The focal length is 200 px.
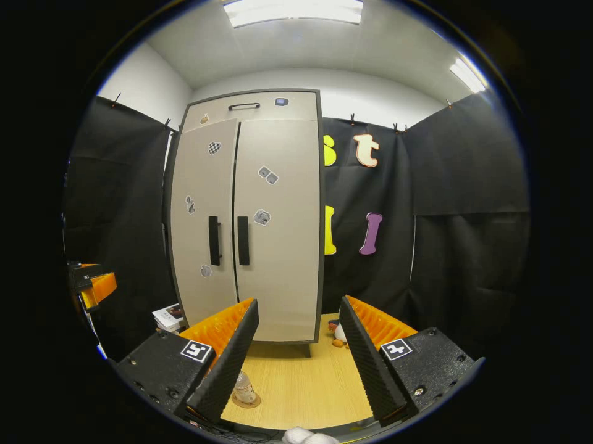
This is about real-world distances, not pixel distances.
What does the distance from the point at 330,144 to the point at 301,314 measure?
0.252 metres

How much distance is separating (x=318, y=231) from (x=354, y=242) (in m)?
0.167

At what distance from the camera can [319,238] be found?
127 millimetres

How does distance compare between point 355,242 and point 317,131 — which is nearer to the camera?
point 317,131

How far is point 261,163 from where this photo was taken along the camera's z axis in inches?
4.72

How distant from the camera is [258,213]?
12.1 cm

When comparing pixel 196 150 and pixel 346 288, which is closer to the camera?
pixel 196 150

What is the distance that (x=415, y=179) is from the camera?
286 mm

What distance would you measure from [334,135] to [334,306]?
30.7 centimetres

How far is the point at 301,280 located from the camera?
0.412 feet

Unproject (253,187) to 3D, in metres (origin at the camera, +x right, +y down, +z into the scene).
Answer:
(-0.027, -0.025, 0.120)

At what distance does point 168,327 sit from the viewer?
12.2cm

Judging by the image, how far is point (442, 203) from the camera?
241 mm

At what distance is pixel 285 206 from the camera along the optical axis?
0.122 metres

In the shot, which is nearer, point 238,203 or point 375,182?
point 238,203

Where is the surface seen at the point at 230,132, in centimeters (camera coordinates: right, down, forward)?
(-4.8, -7.4, 12.2)

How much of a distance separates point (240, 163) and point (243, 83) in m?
0.344

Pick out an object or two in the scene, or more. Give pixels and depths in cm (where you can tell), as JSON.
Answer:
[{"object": "wooden table", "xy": [299, 382]}, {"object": "small clear bottle", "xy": [244, 388]}, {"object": "toy penguin", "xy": [339, 333]}, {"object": "beige cabinet", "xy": [275, 246], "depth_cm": 12.3}]
